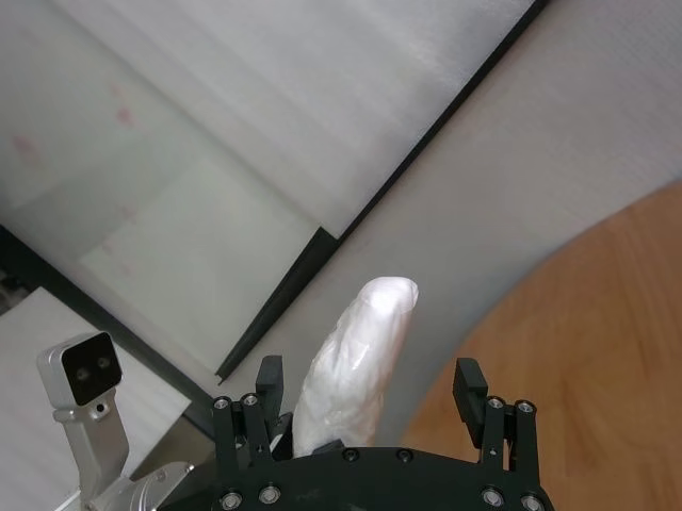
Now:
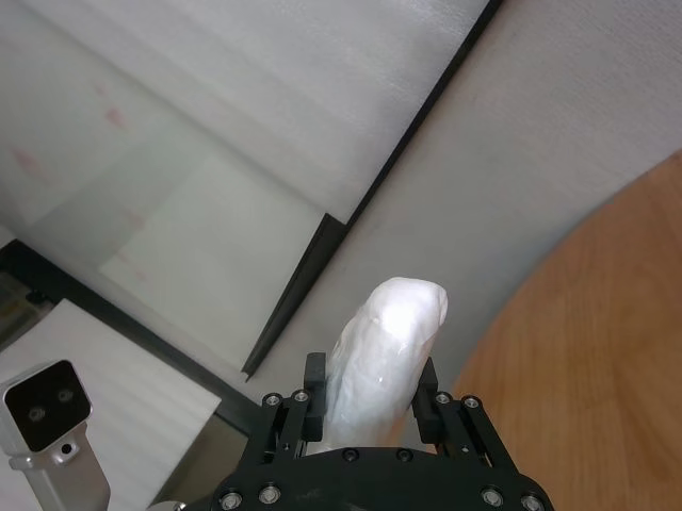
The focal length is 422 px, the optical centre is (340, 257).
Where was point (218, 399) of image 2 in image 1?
[188, 401]
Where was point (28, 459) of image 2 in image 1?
[71, 412]
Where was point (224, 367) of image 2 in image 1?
[197, 369]
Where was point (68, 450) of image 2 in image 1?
[101, 409]
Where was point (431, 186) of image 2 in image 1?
[419, 212]
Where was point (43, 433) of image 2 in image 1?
[85, 391]
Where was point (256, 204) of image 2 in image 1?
[253, 212]
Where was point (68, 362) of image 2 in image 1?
[108, 334]
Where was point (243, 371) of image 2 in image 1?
[217, 374]
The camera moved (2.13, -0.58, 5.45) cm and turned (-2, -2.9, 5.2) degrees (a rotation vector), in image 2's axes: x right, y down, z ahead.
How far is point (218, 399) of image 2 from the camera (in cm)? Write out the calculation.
In image 1: (188, 401)
Lens distortion: small
With the camera's turn undone = (188, 401) rotated by (2, 2.9, -5.2) degrees = (226, 394)
Disparity in x = 226 − 218 = 8 px, too small to triangulate
Depth ≈ 223.0 cm
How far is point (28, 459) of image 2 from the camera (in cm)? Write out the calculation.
In image 1: (71, 412)
Lens distortion: small
With the camera's turn undone = (71, 412) rotated by (2, 2.9, -5.2) degrees = (117, 413)
Disparity in x = 117 − 28 = 89 px
Pixels from centre = 117 − 340 = -223 px
Depth = (focal length × move right − pixels from centre × move ahead) / disparity = (422 × 2.13 − (-223) × 5.45) / 89 = (898.86 − (-1215.35)) / 89 = 2114.21 / 89 = 23.8 cm
